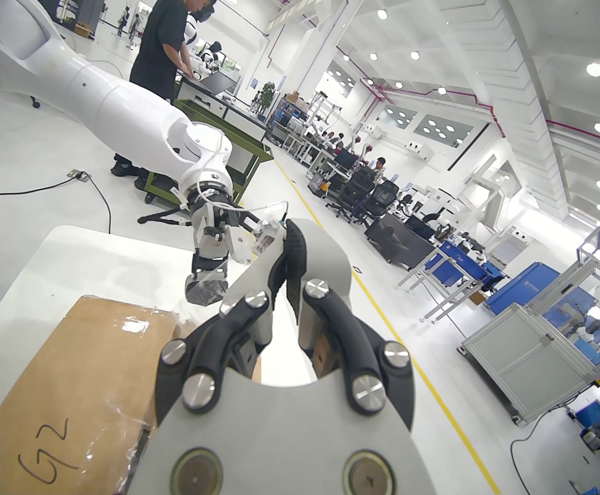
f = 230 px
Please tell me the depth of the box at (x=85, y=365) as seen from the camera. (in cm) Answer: The box at (x=85, y=365) sits 21.2 cm from the camera.
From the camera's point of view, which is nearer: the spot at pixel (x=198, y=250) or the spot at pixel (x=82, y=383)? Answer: Looking at the spot at pixel (x=198, y=250) and the spot at pixel (x=82, y=383), what sits nearer the lens is the spot at pixel (x=82, y=383).
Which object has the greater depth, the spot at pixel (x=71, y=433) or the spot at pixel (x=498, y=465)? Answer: Comparing how far the spot at pixel (x=71, y=433) and the spot at pixel (x=498, y=465) are from the camera, the farther is the spot at pixel (x=498, y=465).
